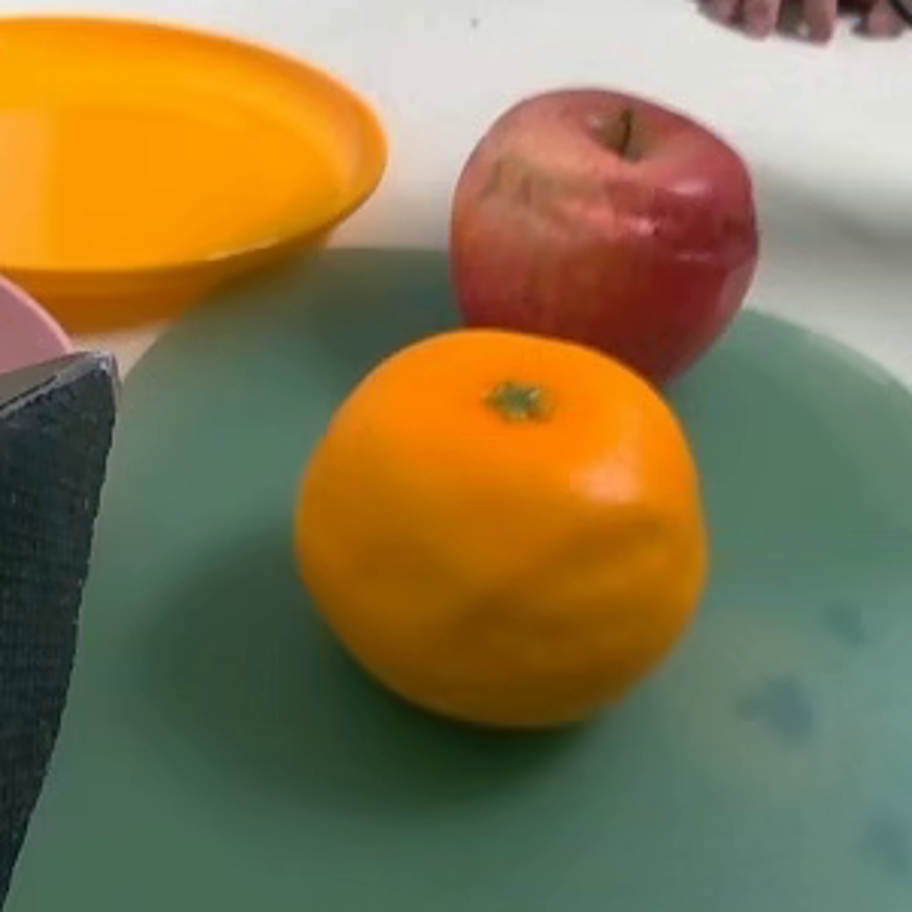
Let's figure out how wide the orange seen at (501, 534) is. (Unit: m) 0.070
